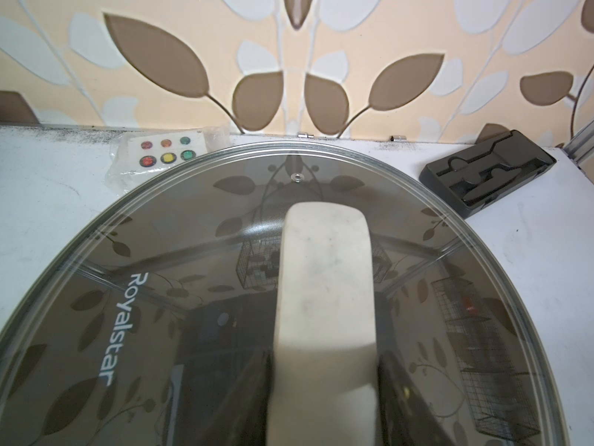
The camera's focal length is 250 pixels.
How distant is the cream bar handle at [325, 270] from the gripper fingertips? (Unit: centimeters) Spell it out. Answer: three centimetres
